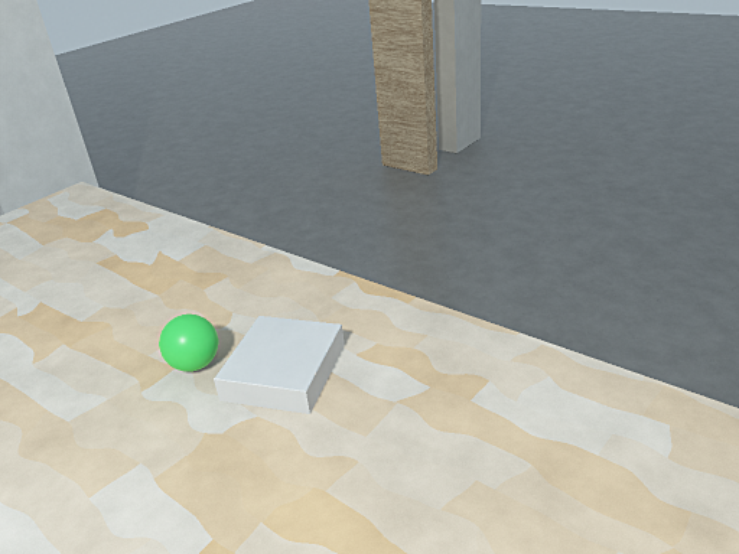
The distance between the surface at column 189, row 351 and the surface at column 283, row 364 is 3.6 inches.
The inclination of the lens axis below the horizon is 32°.
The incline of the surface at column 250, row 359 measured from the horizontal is 0°.
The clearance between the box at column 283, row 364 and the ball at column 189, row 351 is 0.9 inches.
